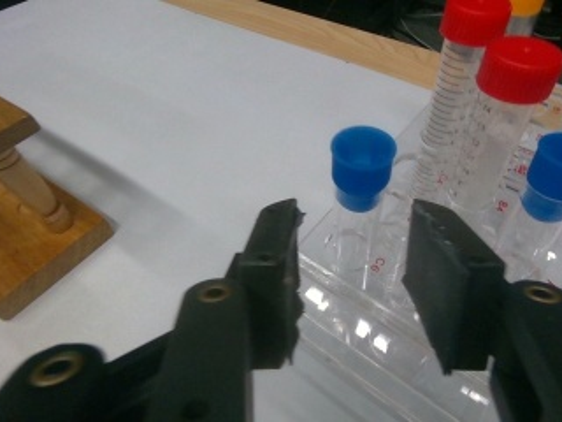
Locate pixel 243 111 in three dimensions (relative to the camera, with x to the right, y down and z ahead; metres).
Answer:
(-0.029, -0.078, 0.305)

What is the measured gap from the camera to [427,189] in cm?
14.9

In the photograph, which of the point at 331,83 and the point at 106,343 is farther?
the point at 331,83

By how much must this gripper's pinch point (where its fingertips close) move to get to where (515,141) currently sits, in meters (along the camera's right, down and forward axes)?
(0.054, -0.028, 0.002)

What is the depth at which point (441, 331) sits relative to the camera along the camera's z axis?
77 millimetres

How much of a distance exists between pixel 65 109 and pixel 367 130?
0.312 metres

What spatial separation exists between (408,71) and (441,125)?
0.241 metres

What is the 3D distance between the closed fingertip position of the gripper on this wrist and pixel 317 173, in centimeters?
14.6

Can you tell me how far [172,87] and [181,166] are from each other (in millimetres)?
104

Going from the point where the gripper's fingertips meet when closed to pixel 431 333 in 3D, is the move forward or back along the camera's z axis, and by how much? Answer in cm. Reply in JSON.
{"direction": "back", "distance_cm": 2.8}

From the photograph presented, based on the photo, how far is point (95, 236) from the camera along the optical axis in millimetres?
227

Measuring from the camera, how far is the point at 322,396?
0.166 metres

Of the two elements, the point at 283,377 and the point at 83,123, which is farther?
the point at 83,123

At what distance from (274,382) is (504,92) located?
0.146m

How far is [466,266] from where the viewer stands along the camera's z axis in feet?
0.221

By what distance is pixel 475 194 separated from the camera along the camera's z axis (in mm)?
132

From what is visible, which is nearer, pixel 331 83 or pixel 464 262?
pixel 464 262

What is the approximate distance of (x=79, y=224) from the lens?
22.5cm

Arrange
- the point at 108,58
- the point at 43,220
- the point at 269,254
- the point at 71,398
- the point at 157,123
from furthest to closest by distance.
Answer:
the point at 108,58, the point at 157,123, the point at 43,220, the point at 269,254, the point at 71,398

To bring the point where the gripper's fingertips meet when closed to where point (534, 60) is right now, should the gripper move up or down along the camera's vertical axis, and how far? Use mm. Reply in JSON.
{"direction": "up", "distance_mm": 46}

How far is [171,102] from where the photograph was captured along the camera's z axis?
323 mm

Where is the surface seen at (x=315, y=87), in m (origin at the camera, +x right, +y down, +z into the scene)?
(0.029, -0.104, 0.319)

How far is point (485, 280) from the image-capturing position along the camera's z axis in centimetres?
6.7

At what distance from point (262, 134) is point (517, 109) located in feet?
0.661

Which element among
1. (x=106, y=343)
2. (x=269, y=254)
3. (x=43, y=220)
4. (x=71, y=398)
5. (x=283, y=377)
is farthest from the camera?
(x=43, y=220)

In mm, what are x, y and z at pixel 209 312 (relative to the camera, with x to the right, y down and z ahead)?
(-12, 17, 65)

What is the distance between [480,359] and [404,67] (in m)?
0.346
